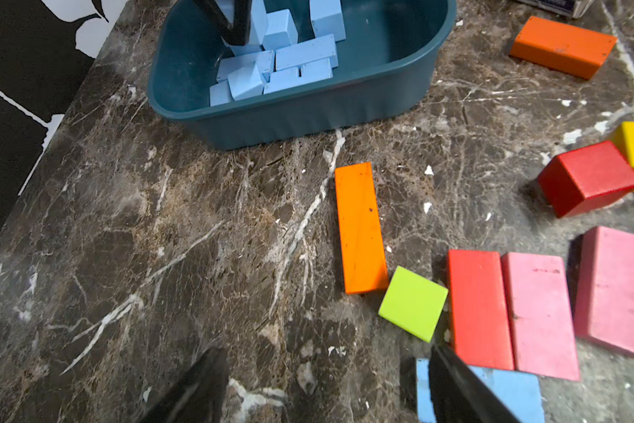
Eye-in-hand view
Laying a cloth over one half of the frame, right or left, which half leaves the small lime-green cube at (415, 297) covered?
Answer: right
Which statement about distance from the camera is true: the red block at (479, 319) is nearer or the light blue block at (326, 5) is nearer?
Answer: the red block is nearer
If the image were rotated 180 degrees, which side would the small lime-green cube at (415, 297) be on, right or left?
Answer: left
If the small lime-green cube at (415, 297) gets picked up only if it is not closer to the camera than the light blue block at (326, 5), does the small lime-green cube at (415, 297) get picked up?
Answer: no
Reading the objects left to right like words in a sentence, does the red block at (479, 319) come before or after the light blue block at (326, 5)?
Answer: after
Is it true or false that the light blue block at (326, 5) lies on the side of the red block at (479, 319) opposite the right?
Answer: true
